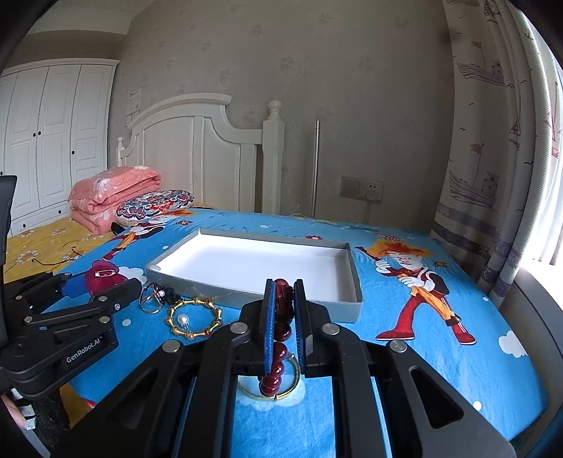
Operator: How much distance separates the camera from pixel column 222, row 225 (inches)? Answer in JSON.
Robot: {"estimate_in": 20.7}
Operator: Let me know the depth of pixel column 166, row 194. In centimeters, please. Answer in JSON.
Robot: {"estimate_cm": 88.3}
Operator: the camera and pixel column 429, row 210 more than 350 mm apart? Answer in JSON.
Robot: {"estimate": true}
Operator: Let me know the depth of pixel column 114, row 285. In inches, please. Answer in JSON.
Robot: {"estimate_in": 5.4}
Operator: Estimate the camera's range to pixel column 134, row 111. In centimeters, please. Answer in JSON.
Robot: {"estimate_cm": 127.9}
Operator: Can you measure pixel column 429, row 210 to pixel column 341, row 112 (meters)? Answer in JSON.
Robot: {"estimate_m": 0.542}
